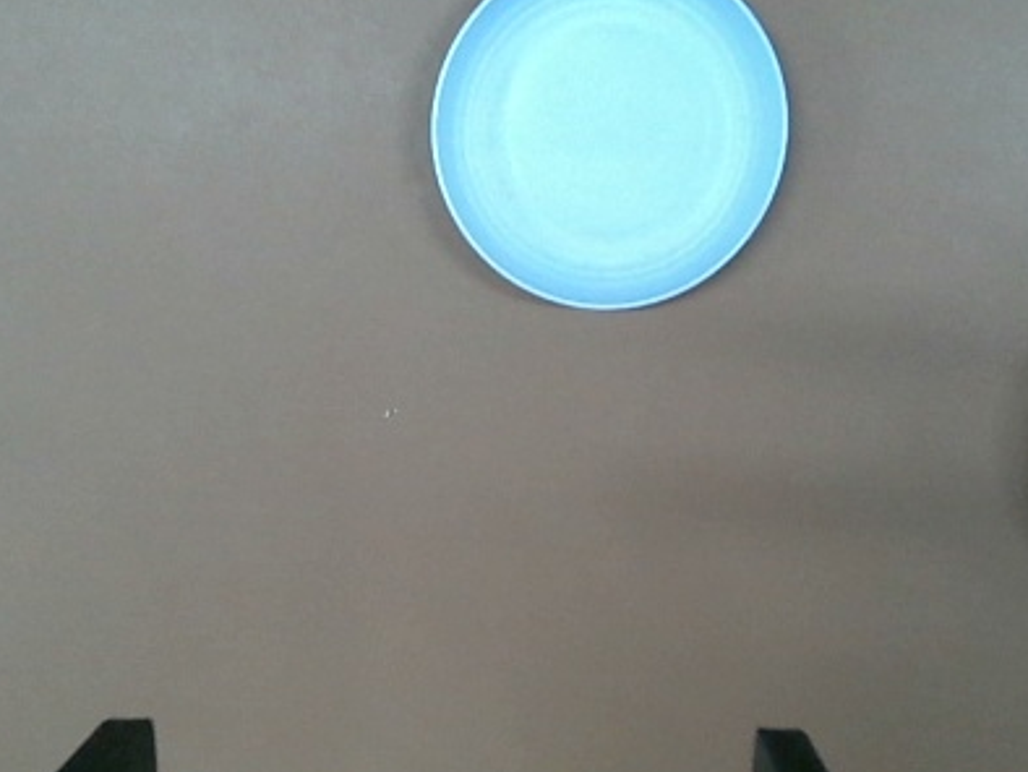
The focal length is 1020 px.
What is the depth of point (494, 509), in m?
0.64
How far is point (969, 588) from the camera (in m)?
0.64
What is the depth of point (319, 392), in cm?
62.9
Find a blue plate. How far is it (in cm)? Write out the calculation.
Location: (611, 100)
Endpoints: (482, 254), (736, 0)
Size in pixels = √((736 − 482)² + (254 − 0)²) = 359 px
Real size ≈ 19.7 cm
Depth = focal length × real size ÷ size in pixels = 1020 × 19.7 ÷ 359 = 56.0 cm
